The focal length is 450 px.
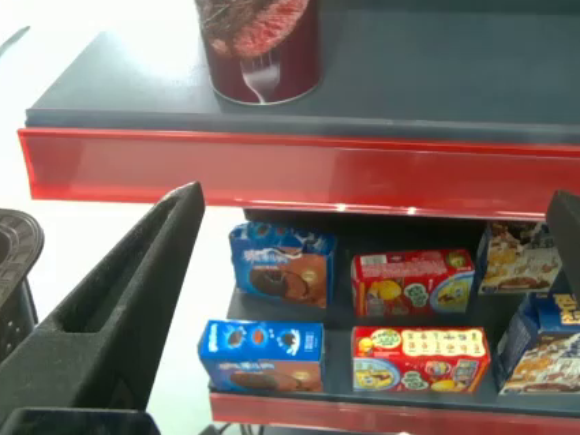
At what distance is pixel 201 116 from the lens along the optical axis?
223mm

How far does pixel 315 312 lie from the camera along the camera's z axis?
56.1cm

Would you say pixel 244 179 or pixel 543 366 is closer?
pixel 244 179

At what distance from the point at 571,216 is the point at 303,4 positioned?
5.80 inches

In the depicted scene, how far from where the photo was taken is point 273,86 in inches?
8.69

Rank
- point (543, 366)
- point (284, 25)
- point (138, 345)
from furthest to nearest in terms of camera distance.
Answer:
point (543, 366) → point (284, 25) → point (138, 345)

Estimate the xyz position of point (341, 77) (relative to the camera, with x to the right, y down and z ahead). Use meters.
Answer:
(0.028, -0.075, 0.239)

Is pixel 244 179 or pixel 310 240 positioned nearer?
pixel 244 179

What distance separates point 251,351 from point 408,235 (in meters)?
0.257

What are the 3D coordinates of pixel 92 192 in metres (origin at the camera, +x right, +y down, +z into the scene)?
(-0.102, -0.013, 0.245)

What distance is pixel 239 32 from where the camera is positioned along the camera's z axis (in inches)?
7.94

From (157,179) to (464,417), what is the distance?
426 mm

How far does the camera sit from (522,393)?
463 mm

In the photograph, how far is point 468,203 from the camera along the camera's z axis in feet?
0.690

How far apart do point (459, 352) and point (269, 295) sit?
9.81 inches

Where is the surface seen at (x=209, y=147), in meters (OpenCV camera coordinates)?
(-0.038, -0.034, 0.221)

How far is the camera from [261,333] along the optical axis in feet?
1.508

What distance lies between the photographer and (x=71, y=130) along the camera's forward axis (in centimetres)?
23.2

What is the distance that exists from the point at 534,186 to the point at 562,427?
1.306ft

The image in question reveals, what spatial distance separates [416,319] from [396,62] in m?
0.372

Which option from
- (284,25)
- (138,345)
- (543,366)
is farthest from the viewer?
(543,366)

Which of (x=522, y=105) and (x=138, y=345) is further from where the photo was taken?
(x=522, y=105)

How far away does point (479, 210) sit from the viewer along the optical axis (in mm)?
210
